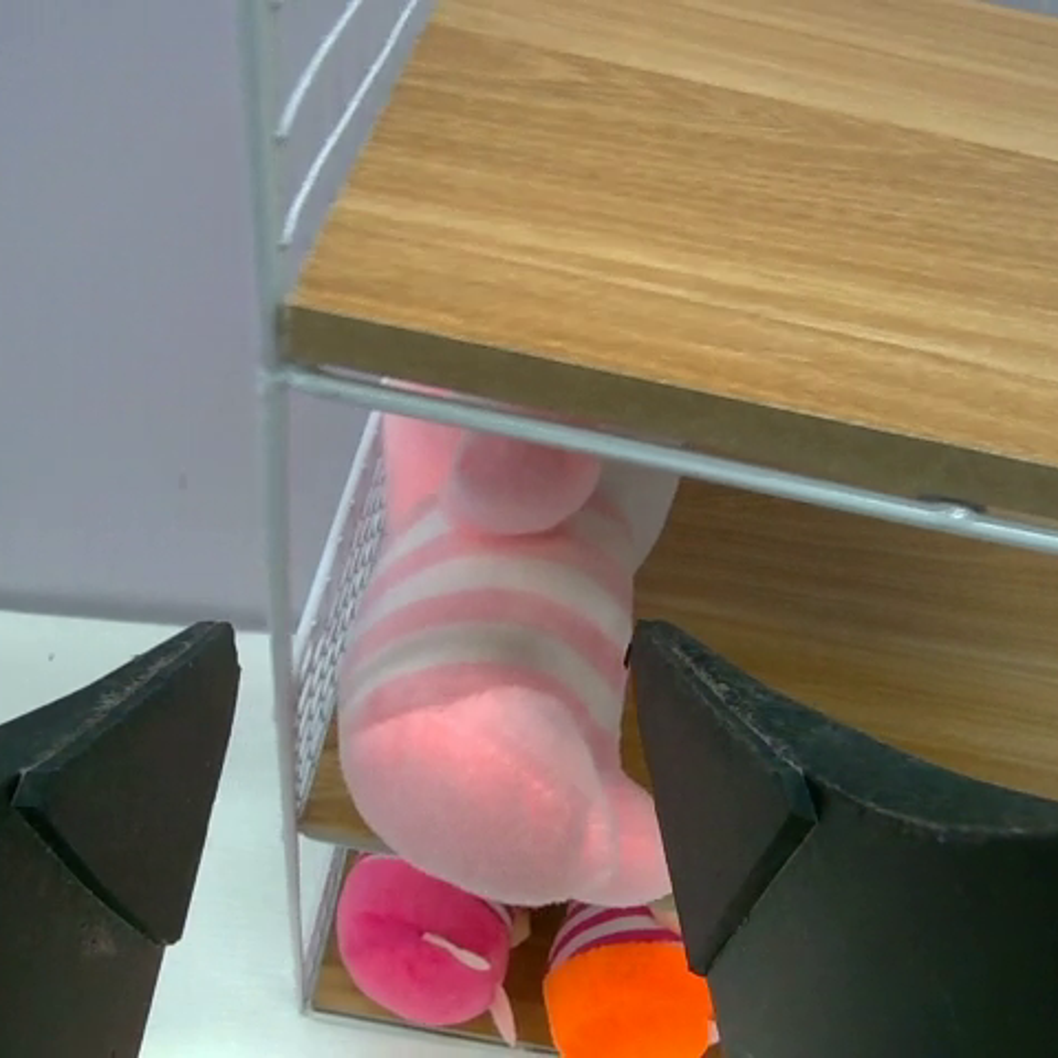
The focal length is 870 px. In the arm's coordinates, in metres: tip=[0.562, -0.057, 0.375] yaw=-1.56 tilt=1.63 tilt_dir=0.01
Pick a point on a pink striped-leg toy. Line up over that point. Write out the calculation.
Pink striped-leg toy: at (483, 686)
Going straight down, the gripper lands at: (433, 635)
Gap right in the picture ≈ 0.012 m
Gap up in the picture ≈ 0.007 m (measured parallel to the ground, though from here the point appears below the landing spot)
Picture right, in the arm's axes = (cos(yaw), sin(yaw)) = (cos(-1.56), sin(-1.56)) = (0.011, -1.000)
Picture up, in the arm's axes = (-sin(yaw), cos(yaw)) = (1.000, 0.011)
Move = gap right * picture right + gap up * picture up = 0.012 * (0.011, -1.000) + 0.007 * (1.000, 0.011) = (0.007, -0.012) m
New position = tip + move = (0.562, -0.057) + (0.007, -0.012) = (0.569, -0.069) m
Distance to move = sqrt(0.007^2 + (-0.012)^2) = 0.014 m
Already lined up (within 0.02 m)? 0.014 < 0.02, so yes
